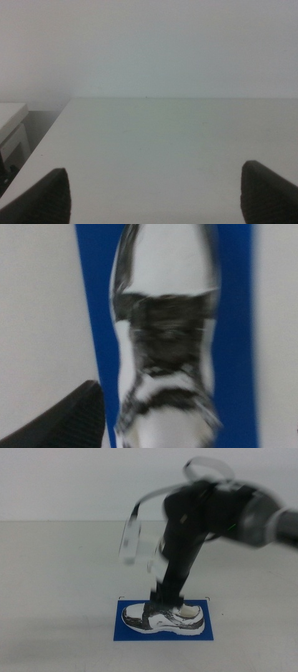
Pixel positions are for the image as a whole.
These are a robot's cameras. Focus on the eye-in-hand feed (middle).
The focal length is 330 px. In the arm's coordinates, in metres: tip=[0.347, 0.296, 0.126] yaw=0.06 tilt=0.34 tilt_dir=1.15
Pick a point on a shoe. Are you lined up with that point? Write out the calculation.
Shoe: pixel (165, 317)
Where the gripper would land: (185, 375)
Error right in the picture ~ -0.010 m
Error up in the picture ~ 0.029 m
Picture right, in the arm's axes = (cos(yaw), sin(yaw)) = (cos(0.06), sin(0.06)) = (0.998, 0.060)
Picture up, in the arm's axes = (-sin(yaw), cos(yaw)) = (-0.060, 0.998)
Move = error right * picture right + error up * picture up = -0.010 * (0.998, 0.060) + 0.029 * (-0.060, 0.998) = (-0.012, 0.028) m
New position = tip + move = (0.347, 0.296) + (-0.012, 0.028) = (0.335, 0.324) m
Distance to move = sqrt((-0.012)**2 + 0.028**2) = 0.030 m
Lined up (within 0.02 m)? 0.030 >= 0.02, so no
